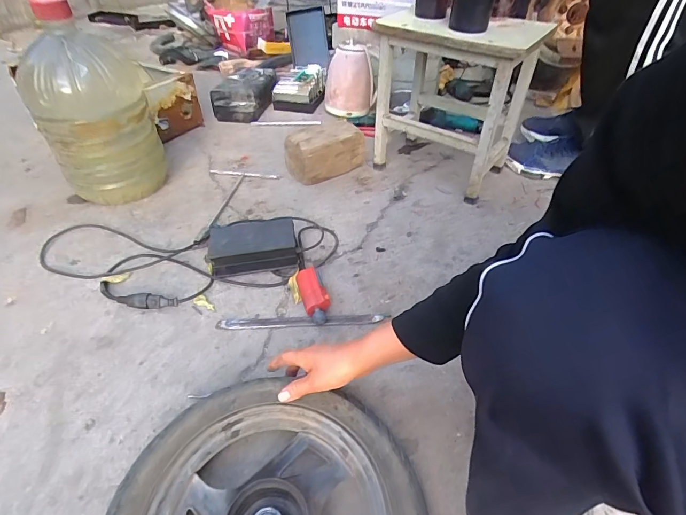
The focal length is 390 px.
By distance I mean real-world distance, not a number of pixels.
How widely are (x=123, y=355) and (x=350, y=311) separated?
1.253ft

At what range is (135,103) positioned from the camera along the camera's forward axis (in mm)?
815

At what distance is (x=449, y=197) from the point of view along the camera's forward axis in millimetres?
969

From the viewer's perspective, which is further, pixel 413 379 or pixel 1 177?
pixel 1 177

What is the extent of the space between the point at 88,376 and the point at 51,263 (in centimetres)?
29.4

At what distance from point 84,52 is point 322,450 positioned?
812 mm

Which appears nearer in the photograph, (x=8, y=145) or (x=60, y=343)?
(x=60, y=343)

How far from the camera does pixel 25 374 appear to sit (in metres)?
0.599

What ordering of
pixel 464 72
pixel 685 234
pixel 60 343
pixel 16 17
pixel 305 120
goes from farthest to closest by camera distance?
pixel 16 17 → pixel 464 72 → pixel 305 120 → pixel 60 343 → pixel 685 234

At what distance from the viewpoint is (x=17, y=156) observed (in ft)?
3.320

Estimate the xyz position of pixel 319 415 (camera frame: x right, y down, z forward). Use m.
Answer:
(-0.031, 0.208, 0.514)

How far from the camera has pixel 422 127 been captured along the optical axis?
927mm

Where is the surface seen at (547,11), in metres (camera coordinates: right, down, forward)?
(0.691, -0.832, 1.321)

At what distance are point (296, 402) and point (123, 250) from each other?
20.11 inches

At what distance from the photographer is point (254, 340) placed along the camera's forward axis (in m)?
0.664

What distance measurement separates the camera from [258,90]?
48.63 inches

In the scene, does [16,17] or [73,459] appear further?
[16,17]

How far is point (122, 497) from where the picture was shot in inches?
17.15

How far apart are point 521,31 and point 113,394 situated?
1.006 metres

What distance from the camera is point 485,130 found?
81.9cm

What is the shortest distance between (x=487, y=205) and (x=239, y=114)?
30.90 inches

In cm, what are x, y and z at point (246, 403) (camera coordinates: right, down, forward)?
(-12.8, 19.3, 51.7)

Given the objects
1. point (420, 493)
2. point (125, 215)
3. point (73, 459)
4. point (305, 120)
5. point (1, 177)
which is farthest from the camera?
point (305, 120)
